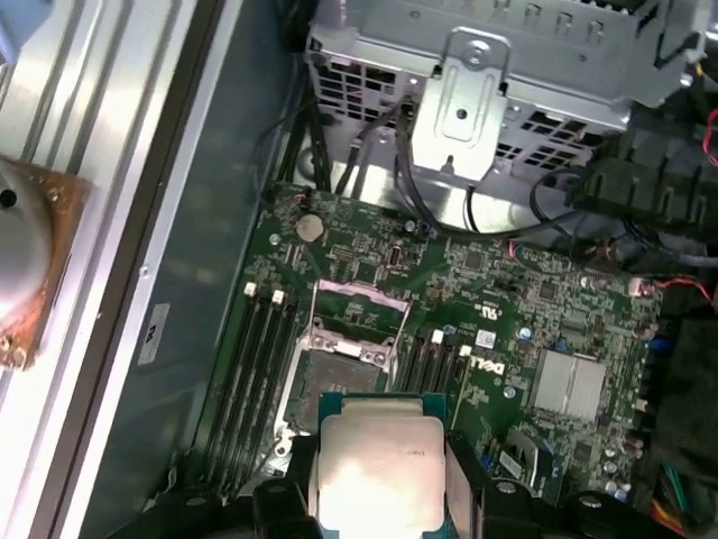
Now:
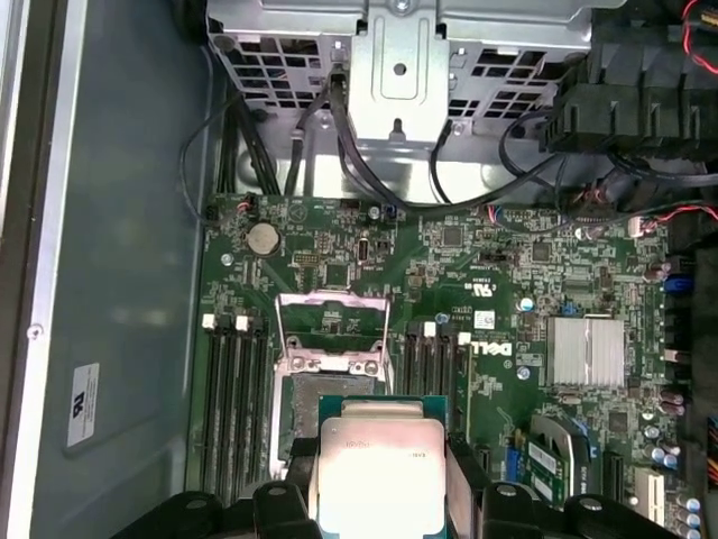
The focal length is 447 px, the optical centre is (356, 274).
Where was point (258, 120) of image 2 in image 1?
[324, 123]
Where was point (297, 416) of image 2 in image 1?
[307, 386]
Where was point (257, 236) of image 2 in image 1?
[305, 225]
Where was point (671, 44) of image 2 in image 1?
[694, 140]
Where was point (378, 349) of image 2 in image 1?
[389, 345]
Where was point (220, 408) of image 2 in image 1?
[242, 365]
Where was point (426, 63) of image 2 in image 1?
[485, 113]
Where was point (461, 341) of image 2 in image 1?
[462, 353]
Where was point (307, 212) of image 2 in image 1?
[352, 213]
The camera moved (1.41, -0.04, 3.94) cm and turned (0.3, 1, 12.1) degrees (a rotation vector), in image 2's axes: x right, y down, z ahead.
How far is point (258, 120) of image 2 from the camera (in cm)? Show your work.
Match in image 1: (324, 123)
Lens distortion: small
Corrected for the turn = (324, 123) rotated by (-0.3, -1, -12.1) degrees = (286, 136)
Shift in x = 286 − 258 = 28 px
Pixels from centre = 286 − 356 = -70 px
Depth = (focal length × move right − pixels from centre × move ahead) ÷ shift = (447 × 1.41 − (-70) × 3.94) ÷ 28 = (630.27 − (-275.8)) ÷ 28 = 906.07 ÷ 28 = 32.4 cm
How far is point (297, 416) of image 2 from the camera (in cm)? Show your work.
Match in image 1: (307, 386)
Lens distortion: small
Corrected for the turn = (307, 386) rotated by (-0.3, -1, -12.1) degrees = (324, 397)
Shift in x = 324 − 297 = 27 px
Pixels from centre = 324 − 356 = -32 px
Depth = (focal length × move right − pixels from centre × move ahead) ÷ shift = (447 × 1.41 − (-32) × 3.94) ÷ 27 = (630.27 − (-126.08)) ÷ 27 = 756.35 ÷ 27 = 28.0 cm
